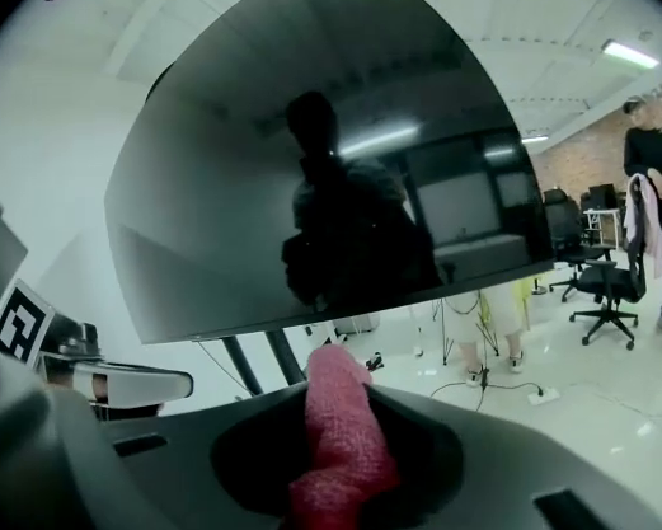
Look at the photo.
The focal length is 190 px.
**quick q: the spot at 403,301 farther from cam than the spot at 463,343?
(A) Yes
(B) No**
B

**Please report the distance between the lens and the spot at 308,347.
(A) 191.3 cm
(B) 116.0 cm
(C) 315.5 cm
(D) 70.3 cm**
A

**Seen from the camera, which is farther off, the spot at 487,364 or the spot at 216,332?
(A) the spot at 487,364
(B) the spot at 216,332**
A

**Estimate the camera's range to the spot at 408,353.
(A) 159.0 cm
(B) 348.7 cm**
A

